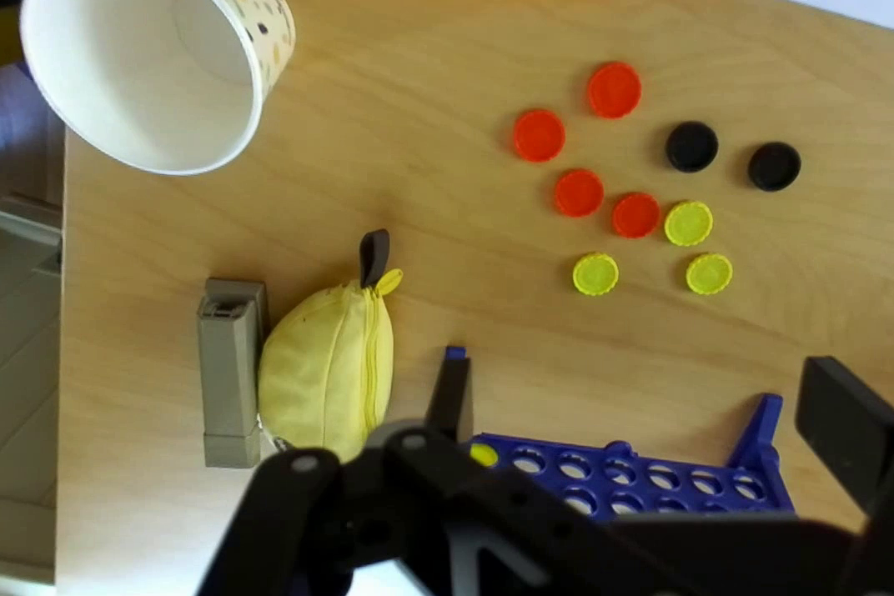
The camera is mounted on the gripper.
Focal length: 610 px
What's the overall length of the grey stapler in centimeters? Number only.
13.5
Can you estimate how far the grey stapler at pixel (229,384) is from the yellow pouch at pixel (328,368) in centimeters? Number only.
7.0
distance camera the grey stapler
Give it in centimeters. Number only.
42.0
